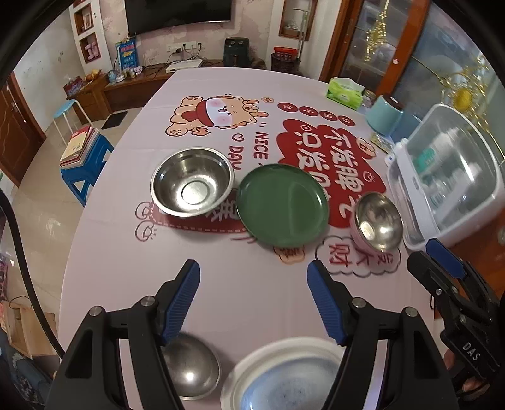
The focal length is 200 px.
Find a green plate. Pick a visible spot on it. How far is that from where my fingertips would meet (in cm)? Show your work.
Where the fingertips would meet: at (251, 264), depth ≈ 13.1 cm
Green plate: at (282, 210), depth ≈ 36.4 cm
Ahead = object depth − fingertip depth = 36.4 − 13.1 = 23.3 cm
Right of the fingertips ≈ 5.9 cm
Down from the fingertips ≈ -4.2 cm
Distance = √(ahead² + right² + down²) = √(23.3² + 5.9² + (-4.2)²) = 24.4 cm
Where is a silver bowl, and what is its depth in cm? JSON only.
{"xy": [193, 186], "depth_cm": 37.7}
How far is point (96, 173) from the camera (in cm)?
80.5
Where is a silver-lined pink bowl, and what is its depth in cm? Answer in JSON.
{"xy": [377, 224], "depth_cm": 32.9}
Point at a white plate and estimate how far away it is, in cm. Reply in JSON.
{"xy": [284, 378], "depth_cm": 22.8}
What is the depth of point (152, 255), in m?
0.309
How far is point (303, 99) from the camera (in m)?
0.569
